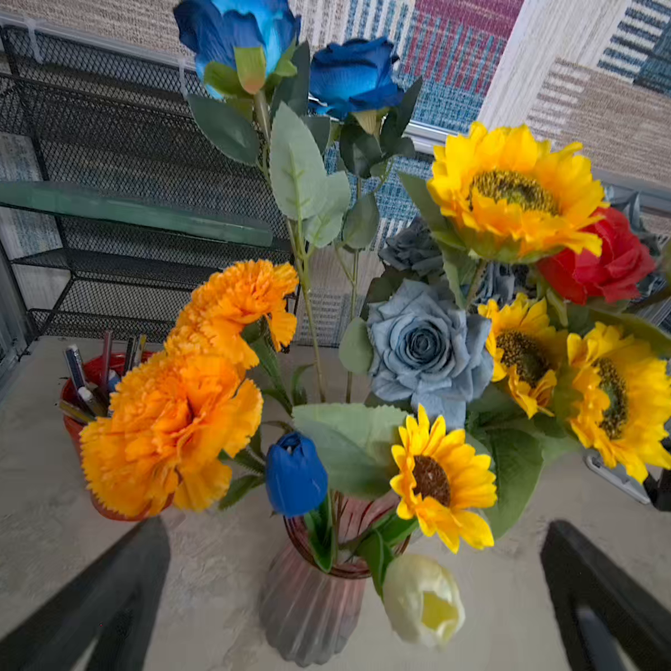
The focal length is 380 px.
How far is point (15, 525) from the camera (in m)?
0.393
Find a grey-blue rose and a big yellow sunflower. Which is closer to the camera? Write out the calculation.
Grey-blue rose: at (430, 367), depth ~ 24.2 cm
Big yellow sunflower: at (513, 213), depth ~ 17.0 cm
Compare the depths: 17.0 < 24.2
Closer: big yellow sunflower
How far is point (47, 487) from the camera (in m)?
0.426
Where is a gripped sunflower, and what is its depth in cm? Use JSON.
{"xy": [605, 415], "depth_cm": 23.3}
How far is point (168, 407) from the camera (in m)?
0.155
